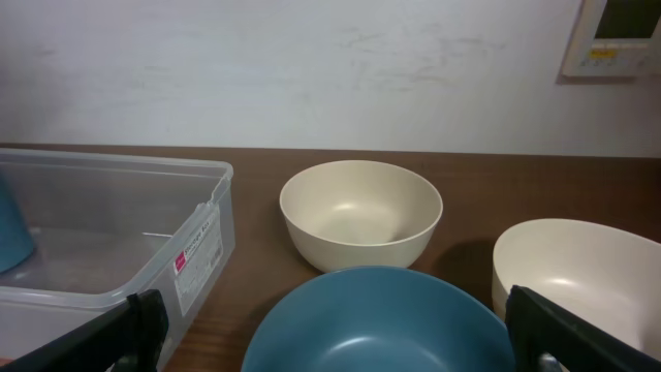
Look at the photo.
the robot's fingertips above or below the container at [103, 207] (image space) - Below.
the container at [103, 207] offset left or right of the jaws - Left 10 in.
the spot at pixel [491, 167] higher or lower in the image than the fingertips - Higher.
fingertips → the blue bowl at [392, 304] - 7 in.
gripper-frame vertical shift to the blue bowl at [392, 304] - Down 5 in.
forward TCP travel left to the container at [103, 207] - 11 in.
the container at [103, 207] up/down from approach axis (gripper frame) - Down 4 in.
